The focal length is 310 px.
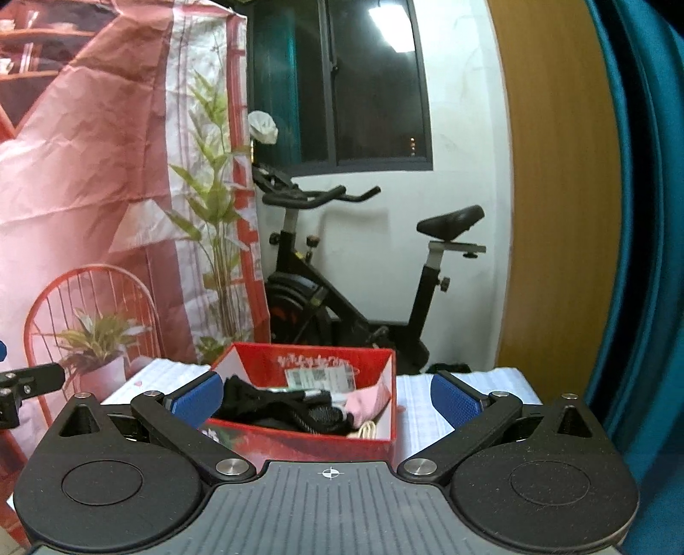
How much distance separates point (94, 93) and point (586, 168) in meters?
1.155

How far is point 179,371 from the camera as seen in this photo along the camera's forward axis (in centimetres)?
73.0

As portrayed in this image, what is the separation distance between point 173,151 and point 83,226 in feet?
1.137

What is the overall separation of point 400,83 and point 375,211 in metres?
0.657

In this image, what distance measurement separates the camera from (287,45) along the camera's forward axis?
1432mm

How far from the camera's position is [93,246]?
59.4 centimetres

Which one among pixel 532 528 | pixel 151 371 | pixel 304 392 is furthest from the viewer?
pixel 151 371

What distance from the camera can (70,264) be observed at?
21.30 inches

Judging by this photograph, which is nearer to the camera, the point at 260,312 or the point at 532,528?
the point at 532,528

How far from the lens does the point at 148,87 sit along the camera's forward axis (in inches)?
24.81

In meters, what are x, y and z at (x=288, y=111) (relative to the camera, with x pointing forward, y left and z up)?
(1.559, 0.213, 1.047)

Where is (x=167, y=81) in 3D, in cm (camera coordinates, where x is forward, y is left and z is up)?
(67.7, 45.8, 62.6)

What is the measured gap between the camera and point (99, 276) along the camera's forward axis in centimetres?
61.8

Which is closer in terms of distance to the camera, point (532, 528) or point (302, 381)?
point (532, 528)

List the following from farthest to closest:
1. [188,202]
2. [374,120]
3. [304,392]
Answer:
[374,120] > [188,202] > [304,392]

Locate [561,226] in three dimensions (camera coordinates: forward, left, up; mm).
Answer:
(565, -531, 164)

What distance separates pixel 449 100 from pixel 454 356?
3.710 feet

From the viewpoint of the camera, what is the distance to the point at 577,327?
60.4 cm

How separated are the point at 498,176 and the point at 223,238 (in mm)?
1045

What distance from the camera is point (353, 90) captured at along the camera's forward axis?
52.18 inches

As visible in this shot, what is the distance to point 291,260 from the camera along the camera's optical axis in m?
1.262

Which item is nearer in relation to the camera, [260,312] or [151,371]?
[151,371]

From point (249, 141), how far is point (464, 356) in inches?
50.32
